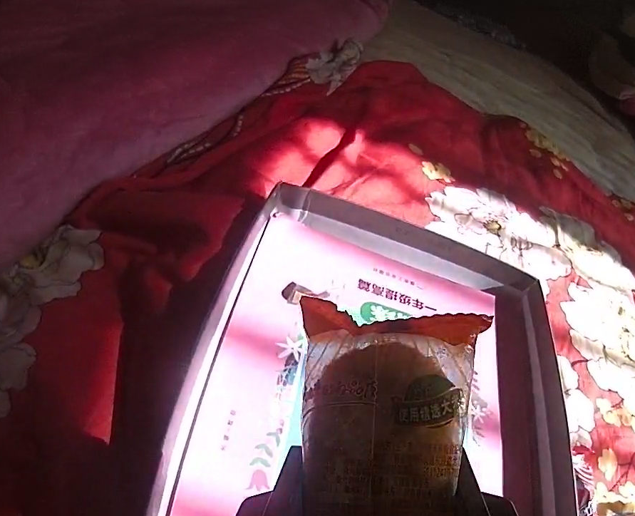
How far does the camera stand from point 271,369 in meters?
0.239

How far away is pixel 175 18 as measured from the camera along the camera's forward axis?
40.3 centimetres

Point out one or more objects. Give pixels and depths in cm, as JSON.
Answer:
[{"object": "brown cake", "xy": [383, 464], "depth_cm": 8.9}, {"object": "pink floor", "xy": [471, 299], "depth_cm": 32.1}, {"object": "folded pink quilt", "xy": [70, 72], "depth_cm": 27.3}]

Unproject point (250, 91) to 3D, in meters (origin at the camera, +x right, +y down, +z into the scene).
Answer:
(-0.072, -0.173, 0.431)

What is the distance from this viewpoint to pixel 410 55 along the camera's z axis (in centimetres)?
80.5

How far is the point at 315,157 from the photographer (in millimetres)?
394

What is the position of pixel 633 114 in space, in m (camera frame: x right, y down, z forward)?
(1.108, -0.597, 1.256)

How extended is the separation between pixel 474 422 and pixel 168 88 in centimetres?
34.2

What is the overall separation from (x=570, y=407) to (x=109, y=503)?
0.305 metres

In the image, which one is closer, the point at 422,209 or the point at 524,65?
the point at 422,209

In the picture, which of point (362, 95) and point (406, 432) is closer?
point (406, 432)

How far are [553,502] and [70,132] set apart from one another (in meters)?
0.387

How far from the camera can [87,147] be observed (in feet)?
0.885

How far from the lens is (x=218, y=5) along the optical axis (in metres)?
0.470

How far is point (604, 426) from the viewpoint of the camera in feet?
0.849

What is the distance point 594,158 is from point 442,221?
60.5 centimetres

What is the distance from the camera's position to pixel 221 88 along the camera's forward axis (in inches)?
15.46

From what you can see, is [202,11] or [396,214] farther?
[202,11]
